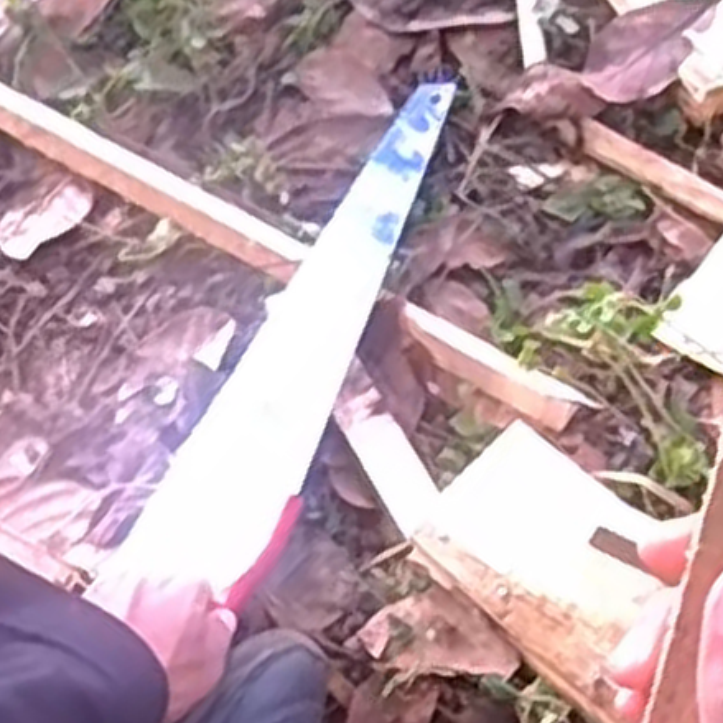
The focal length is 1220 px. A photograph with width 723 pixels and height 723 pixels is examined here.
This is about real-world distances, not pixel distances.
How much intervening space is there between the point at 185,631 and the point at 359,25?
0.503 meters

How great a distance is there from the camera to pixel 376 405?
73.7 centimetres

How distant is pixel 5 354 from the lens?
80.1 cm

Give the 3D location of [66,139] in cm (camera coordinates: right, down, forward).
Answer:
(-20.3, -15.4, 86.2)

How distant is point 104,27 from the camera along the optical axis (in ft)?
3.056

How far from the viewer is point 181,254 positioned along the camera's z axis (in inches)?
31.83

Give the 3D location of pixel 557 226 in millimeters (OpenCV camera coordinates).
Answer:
(131, -90, 805)

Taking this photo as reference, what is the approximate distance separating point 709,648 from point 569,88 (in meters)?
0.640

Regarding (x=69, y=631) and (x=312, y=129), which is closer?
(x=69, y=631)

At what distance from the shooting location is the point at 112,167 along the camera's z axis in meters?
0.850

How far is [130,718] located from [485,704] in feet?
0.662

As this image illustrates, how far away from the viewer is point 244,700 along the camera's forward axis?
0.584 metres

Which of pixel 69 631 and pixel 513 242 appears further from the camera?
pixel 513 242

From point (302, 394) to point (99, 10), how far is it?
396 millimetres

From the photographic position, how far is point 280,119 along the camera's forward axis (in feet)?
2.793

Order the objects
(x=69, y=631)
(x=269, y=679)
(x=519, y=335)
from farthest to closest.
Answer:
(x=519, y=335) → (x=269, y=679) → (x=69, y=631)

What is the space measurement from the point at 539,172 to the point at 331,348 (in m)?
0.208

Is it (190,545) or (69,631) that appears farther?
(190,545)

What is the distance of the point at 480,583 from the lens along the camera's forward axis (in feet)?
2.076

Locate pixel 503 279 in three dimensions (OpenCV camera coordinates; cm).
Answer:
(9.2, -5.3, 78.2)

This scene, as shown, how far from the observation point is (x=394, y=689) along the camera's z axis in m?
0.644

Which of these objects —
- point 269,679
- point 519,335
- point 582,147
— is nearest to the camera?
point 269,679

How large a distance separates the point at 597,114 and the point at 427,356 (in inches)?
8.51
